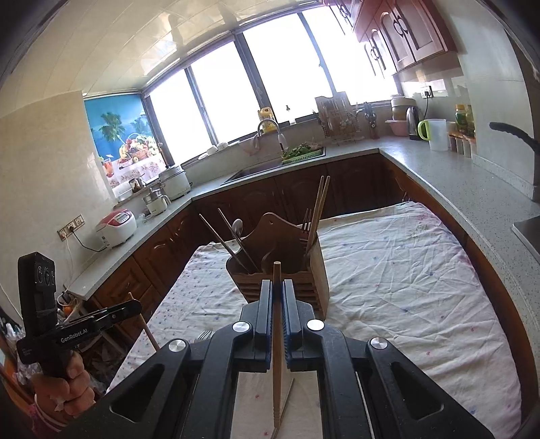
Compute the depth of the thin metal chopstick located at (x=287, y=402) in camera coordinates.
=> Depth: 218 millimetres.
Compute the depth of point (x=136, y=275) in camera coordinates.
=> Depth: 1005 millimetres.
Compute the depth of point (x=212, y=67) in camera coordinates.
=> Depth: 1597 millimetres.
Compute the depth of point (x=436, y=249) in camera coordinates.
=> Depth: 347 millimetres.
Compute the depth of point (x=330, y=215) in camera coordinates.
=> Depth: 1379 millimetres.
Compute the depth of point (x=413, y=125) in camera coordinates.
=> Depth: 972 millimetres.
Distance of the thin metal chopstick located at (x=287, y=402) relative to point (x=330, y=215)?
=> Best guess: 1266 millimetres.
